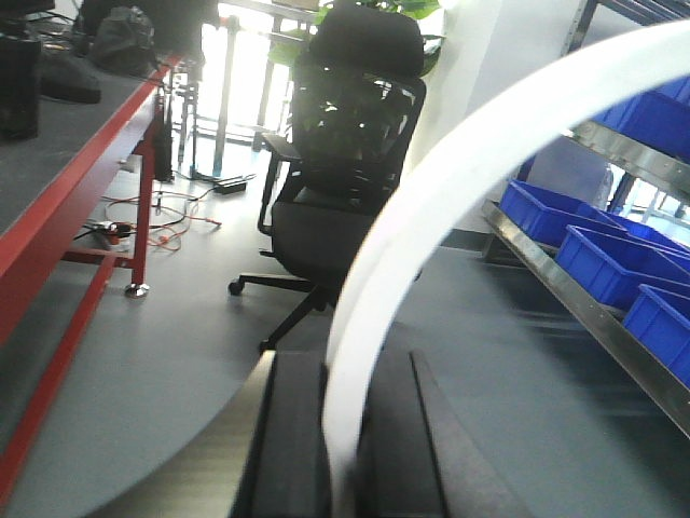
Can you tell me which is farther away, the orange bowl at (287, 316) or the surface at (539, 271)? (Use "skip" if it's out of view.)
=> skip
Find the pipe. Give the pixel, then the depth in metres. (Use "skip" if it's out of view.)
=> (431, 204), 0.08 m
Locate a shelf with one point. (Use "skip" if it's out of view.)
=> (561, 286)
